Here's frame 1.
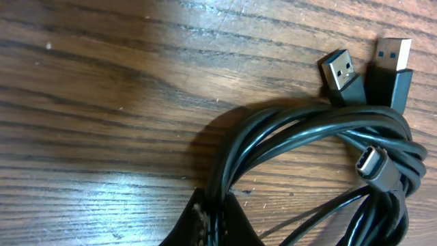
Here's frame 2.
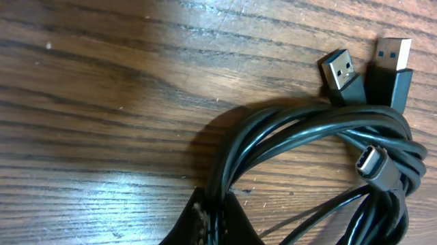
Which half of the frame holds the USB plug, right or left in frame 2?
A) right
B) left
A
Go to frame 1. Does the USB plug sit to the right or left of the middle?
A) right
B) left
A
